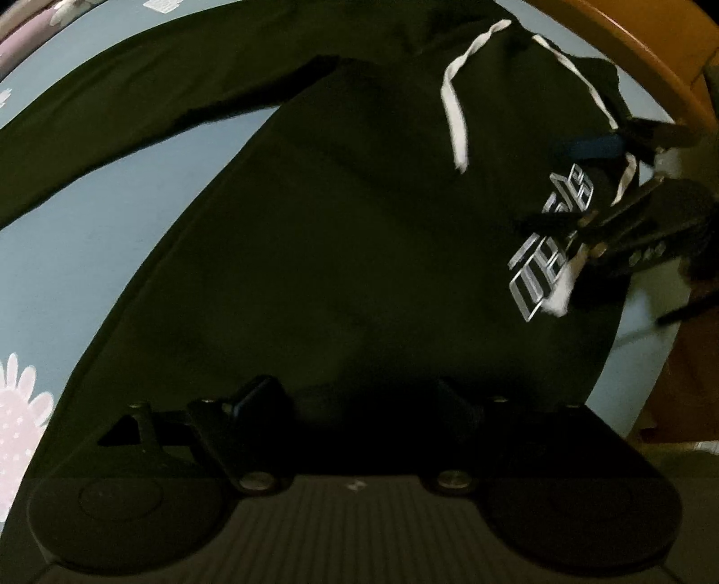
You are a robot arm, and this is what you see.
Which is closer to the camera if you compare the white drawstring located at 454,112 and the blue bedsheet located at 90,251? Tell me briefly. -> Looks like the blue bedsheet.
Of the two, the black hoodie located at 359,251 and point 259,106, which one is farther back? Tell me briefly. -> point 259,106
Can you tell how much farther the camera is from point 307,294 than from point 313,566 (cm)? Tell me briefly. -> by 11.2 cm
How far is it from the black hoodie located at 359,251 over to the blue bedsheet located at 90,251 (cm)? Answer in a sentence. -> The distance is about 16.3 cm.
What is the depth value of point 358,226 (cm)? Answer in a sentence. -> I'd say 16.0 cm.
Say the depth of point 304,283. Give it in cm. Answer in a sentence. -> The depth is 15.3 cm.
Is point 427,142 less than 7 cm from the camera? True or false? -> False
